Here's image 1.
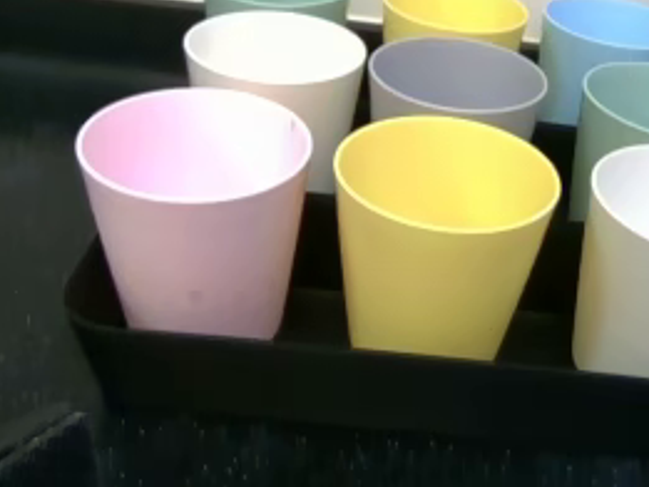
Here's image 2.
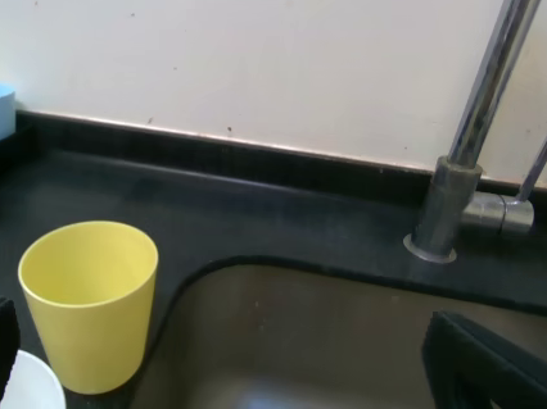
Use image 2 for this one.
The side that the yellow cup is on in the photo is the left.
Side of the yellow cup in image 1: right.
